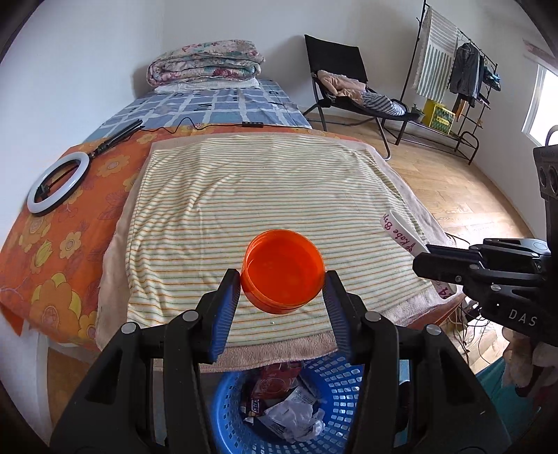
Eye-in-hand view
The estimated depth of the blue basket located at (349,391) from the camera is 28.7 centimeters.
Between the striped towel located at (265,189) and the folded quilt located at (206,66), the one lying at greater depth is the folded quilt.
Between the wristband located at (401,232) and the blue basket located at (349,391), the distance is 33.8 centimeters.
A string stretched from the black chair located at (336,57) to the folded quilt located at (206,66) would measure 103.6 centimeters.
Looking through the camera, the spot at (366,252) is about 32.1 centimeters away.
